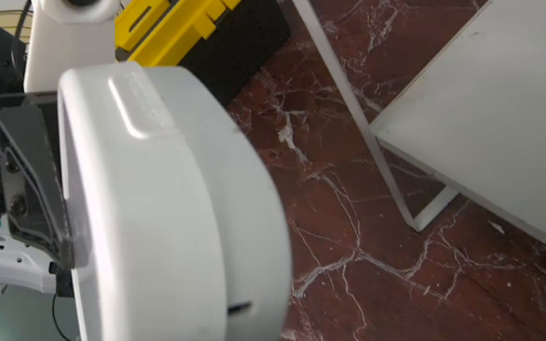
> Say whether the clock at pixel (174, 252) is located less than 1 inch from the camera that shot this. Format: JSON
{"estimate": false}
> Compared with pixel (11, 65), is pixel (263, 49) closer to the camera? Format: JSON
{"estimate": false}
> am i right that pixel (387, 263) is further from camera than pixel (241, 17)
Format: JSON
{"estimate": false}
